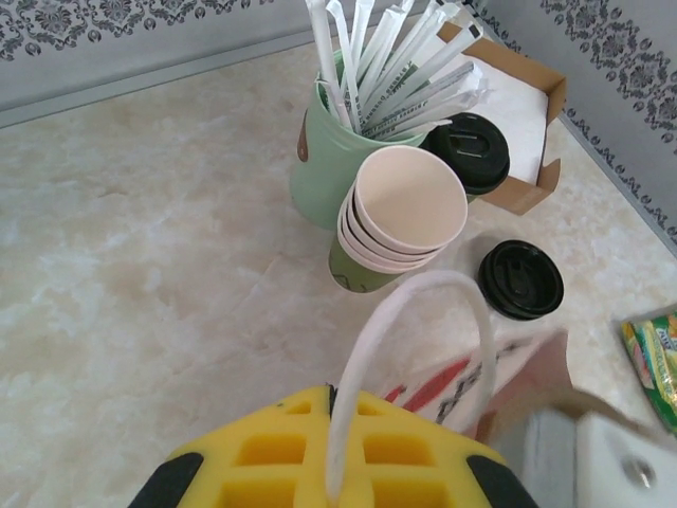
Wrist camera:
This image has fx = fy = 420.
If the end effector wanted to touch the white bag handle, how should it shift along each of its own axes? Measure in m. -> Shift 0.006 meters to the right, 0.029 meters up and 0.011 meters back.
